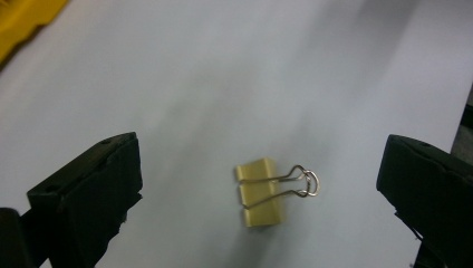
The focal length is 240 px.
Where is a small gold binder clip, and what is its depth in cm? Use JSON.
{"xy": [261, 195], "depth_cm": 15.6}
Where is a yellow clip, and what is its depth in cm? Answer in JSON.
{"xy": [25, 13], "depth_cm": 19.6}
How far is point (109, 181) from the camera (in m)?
0.07
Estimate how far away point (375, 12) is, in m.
0.21
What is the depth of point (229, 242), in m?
0.17
